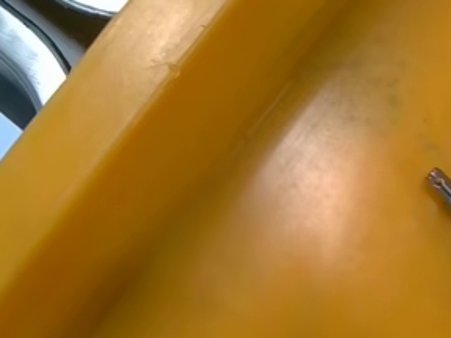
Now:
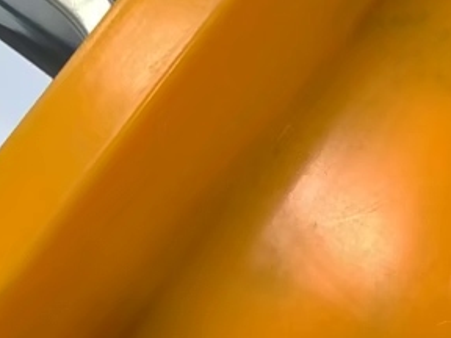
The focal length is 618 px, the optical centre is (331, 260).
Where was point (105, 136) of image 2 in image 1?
[45, 224]
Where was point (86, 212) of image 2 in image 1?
[30, 283]
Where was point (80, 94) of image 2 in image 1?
[22, 186]
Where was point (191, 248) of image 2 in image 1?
[136, 276]
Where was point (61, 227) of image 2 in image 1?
[8, 301]
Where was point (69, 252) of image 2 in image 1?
[16, 314]
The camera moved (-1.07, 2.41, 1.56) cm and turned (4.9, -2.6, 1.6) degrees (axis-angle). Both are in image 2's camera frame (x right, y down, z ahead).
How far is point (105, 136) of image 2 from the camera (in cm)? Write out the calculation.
Match in image 1: (45, 224)
Lens distortion: small
Without the rotation = (45, 224) rotated by (-4.9, 2.6, -1.6) degrees = (78, 285)
Disparity in y = 285 - 136 = 149 px
Pixels from centre = 285 - 260 = 25 px
Depth = (focal length * move down - pixels from centre * move ahead) / disparity = (618 * 2.41 - 25 * 1.56) / 149 = (1489.38 - 39) / 149 = 1450.38 / 149 = 9.7 cm
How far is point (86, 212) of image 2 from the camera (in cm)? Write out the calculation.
Match in image 1: (30, 283)
Lens distortion: small
Without the rotation = (30, 283) rotated by (-4.9, 2.6, -1.6) degrees = (63, 343)
Disparity in y = 343 - 212 = 131 px
Pixels from centre = 343 - 260 = 83 px
Depth = (focal length * move down - pixels from centre * move ahead) / disparity = (618 * 2.41 - 83 * 1.56) / 131 = (1489.38 - 129.48) / 131 = 1359.9 / 131 = 10.4 cm
